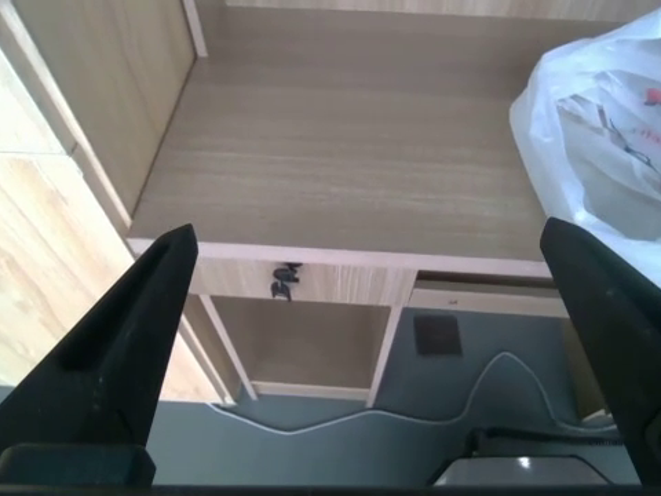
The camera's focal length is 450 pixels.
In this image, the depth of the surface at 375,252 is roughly 19 inches.
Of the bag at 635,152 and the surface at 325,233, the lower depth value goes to the surface at 325,233.
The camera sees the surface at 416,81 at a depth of 25 inches.
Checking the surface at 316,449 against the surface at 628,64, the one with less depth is the surface at 628,64.
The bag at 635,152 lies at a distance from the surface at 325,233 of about 16 inches.
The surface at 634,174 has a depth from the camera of 21 inches.
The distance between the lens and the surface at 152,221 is 19 inches.
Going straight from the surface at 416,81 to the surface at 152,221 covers 16 inches.
